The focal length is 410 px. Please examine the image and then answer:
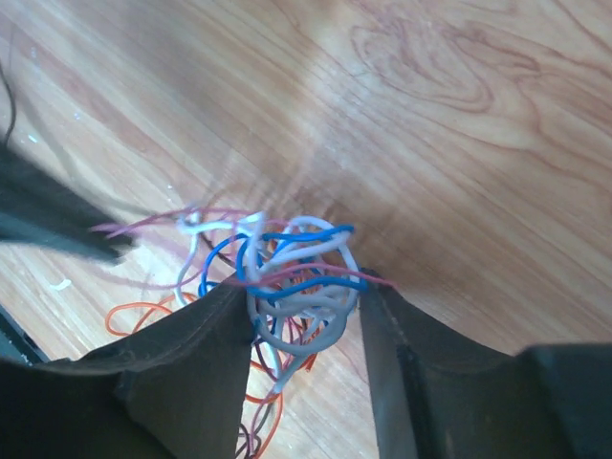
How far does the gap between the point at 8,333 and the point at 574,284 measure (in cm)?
47.5

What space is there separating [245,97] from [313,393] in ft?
0.439

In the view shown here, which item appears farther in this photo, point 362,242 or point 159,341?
point 362,242

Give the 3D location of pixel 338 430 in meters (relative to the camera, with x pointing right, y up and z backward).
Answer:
(0.016, -0.094, -0.191)

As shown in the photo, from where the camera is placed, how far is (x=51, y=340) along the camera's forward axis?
1.141ft

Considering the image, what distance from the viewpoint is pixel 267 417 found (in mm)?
218

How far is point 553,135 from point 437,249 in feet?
0.155

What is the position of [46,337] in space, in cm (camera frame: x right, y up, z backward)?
(-21.5, -8.9, -35.1)

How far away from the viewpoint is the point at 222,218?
18.2cm

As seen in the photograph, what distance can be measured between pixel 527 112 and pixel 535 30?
20mm

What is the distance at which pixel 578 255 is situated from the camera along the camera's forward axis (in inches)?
4.28

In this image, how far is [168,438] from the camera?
0.065 metres

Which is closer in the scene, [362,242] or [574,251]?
[574,251]

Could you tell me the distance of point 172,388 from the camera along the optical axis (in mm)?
62

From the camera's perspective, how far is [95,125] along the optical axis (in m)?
0.209

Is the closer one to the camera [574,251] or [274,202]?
[574,251]

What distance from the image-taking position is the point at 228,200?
0.176m
